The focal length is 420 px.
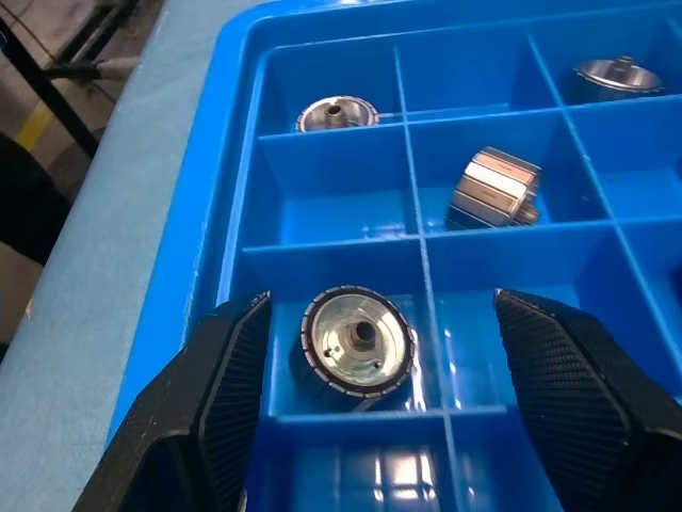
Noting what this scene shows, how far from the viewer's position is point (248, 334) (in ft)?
0.28

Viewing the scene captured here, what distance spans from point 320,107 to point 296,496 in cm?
13.9

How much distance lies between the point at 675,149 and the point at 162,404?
19.1cm

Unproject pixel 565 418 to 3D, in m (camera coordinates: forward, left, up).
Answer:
(0.074, -0.041, -0.029)

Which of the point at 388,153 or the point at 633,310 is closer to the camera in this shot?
the point at 633,310

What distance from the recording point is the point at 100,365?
15.6cm

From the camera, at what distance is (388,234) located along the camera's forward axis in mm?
162

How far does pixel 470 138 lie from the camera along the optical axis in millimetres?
152

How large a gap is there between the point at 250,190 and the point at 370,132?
0.05 metres

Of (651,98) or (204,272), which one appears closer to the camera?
(204,272)

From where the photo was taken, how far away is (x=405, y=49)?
171 mm

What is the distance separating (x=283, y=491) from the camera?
0.12 metres

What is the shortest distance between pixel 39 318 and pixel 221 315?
0.420ft

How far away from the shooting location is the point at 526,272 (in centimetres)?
13.6

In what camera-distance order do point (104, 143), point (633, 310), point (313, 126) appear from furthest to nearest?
point (104, 143), point (313, 126), point (633, 310)

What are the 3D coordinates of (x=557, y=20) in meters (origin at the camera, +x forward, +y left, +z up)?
(0.163, -0.088, 0.092)

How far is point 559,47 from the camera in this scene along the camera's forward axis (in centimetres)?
17.0

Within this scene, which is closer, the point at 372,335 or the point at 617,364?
the point at 617,364

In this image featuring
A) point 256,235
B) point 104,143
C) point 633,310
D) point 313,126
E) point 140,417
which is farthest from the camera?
point 104,143

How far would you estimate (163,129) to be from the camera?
9.03 inches

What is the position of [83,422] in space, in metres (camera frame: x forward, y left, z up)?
(0.145, 0.086, -0.058)

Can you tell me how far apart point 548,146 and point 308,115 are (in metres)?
0.09

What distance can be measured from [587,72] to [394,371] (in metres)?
0.14
